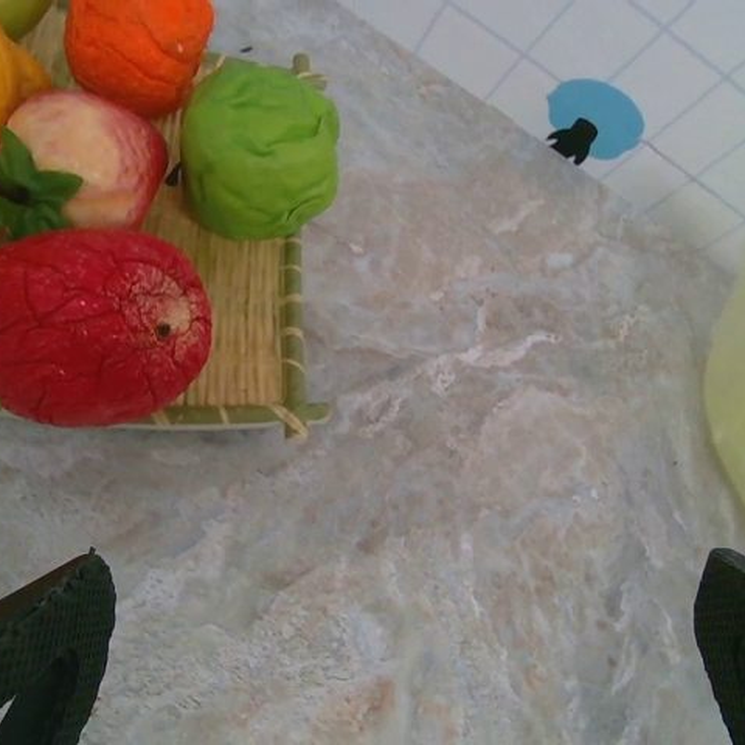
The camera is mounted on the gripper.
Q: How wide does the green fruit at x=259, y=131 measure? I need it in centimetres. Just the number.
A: 6.0
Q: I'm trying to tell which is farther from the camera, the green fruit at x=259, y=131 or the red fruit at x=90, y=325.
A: green fruit
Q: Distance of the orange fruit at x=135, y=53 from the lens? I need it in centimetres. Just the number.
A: 24.1
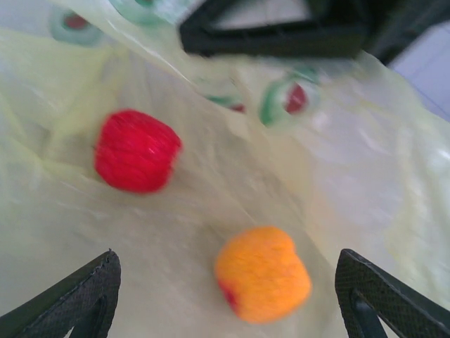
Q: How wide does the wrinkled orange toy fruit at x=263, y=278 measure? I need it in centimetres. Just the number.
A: 5.7
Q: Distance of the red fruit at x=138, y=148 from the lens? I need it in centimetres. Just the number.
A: 20.0
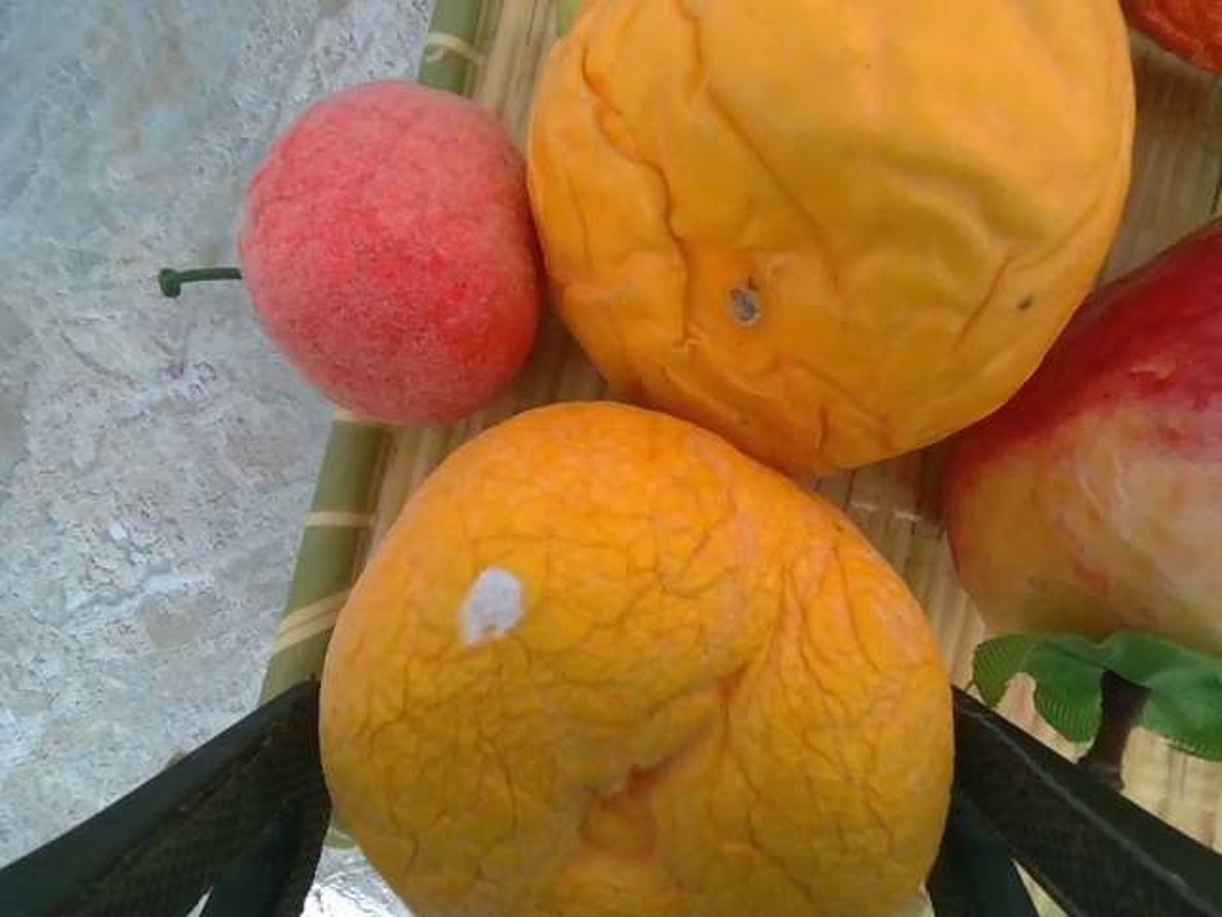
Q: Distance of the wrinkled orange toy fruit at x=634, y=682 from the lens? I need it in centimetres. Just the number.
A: 6.5
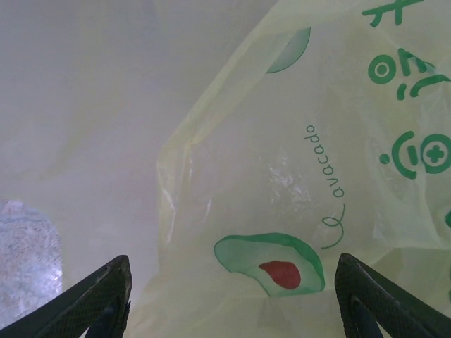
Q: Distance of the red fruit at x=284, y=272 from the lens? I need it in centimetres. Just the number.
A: 14.3
